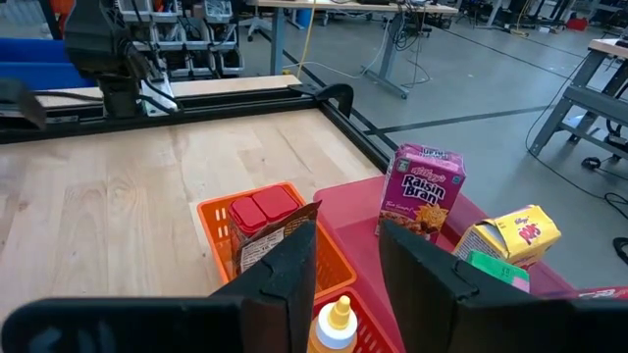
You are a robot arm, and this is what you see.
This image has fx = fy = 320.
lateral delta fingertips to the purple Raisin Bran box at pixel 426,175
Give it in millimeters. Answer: 107 millimeters to the right, approximately.
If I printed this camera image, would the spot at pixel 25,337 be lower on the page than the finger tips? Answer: Yes.
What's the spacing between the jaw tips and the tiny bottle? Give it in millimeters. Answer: Around 126 millimeters to the tiny bottle.
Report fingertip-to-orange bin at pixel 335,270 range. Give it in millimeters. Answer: Distance is 217 millimeters.
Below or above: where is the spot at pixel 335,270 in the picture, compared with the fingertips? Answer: In the picture, the spot at pixel 335,270 is below the fingertips.
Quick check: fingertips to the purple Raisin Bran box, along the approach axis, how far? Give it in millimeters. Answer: 221 millimeters ahead.
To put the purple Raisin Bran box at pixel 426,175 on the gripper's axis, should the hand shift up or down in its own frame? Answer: Move down.
